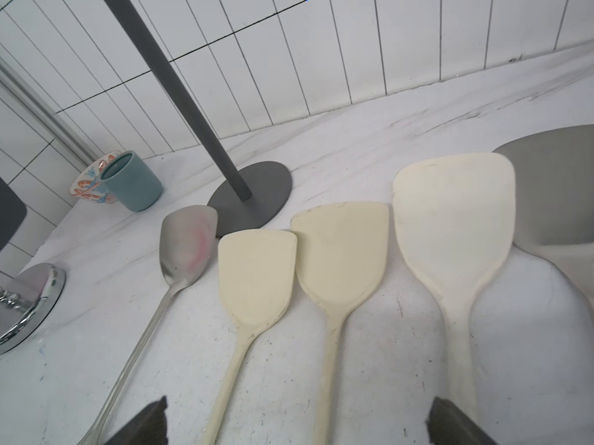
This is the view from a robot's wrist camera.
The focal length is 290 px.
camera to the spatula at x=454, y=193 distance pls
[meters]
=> 0.240 meters
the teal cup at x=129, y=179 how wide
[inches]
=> 2.8 inches
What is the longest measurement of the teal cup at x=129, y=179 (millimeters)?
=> 102 millimeters
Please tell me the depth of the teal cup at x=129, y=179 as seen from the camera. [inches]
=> 18.5 inches
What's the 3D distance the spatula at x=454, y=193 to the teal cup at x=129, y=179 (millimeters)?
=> 475 millimeters
